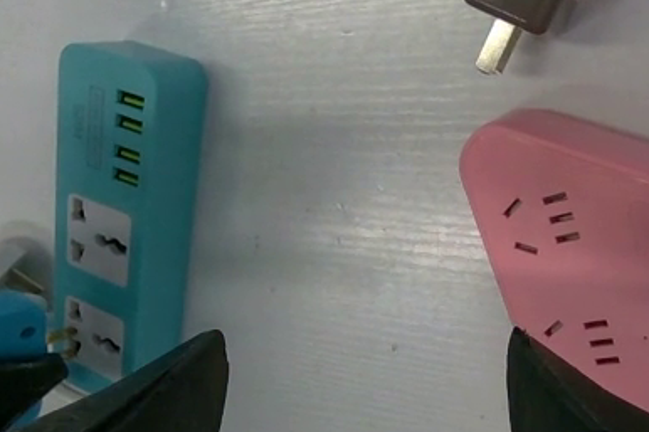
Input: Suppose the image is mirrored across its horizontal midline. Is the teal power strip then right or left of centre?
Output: Left
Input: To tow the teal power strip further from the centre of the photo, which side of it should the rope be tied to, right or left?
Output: Left
